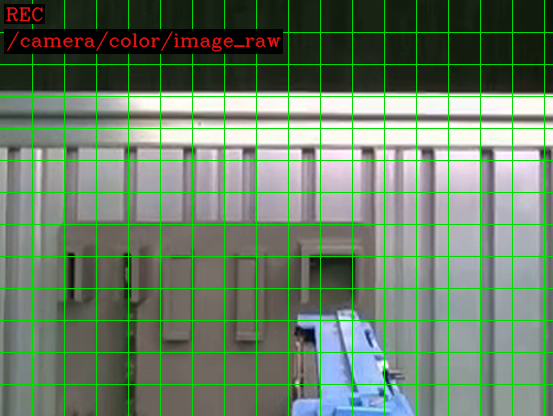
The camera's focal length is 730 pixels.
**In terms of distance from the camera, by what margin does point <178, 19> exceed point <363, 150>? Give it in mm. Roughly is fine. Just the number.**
825

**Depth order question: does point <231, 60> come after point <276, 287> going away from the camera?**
yes

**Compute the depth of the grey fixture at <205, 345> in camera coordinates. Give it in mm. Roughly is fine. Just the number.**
484

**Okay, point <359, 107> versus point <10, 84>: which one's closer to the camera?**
point <359, 107>

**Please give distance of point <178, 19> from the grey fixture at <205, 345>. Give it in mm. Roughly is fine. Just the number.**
946

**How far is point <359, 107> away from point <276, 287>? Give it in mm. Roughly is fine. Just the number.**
131

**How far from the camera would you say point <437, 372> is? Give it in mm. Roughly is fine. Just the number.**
490

